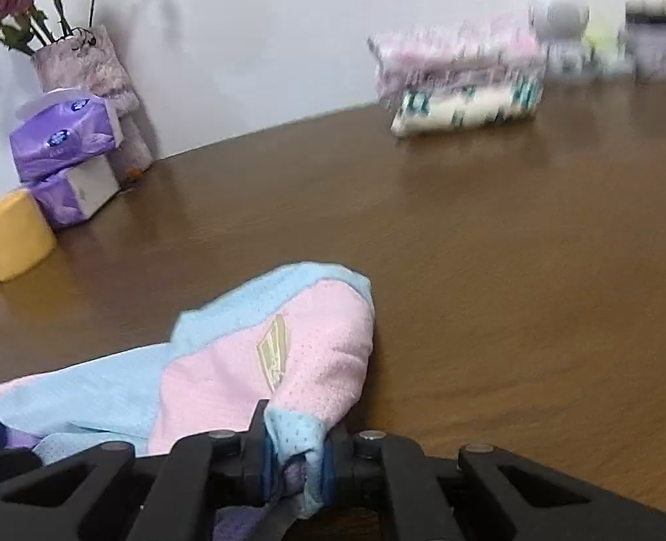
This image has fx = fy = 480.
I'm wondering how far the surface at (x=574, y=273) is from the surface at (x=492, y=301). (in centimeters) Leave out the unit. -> 5.2
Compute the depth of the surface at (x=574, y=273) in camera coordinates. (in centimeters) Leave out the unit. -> 24.7
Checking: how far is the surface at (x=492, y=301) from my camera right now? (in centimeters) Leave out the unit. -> 24.6
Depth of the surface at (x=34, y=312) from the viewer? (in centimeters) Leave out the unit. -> 38.5
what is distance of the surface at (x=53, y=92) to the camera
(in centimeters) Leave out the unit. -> 52.0
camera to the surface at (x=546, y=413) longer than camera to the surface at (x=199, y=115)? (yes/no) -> No
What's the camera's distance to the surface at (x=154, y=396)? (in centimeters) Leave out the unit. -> 21.5
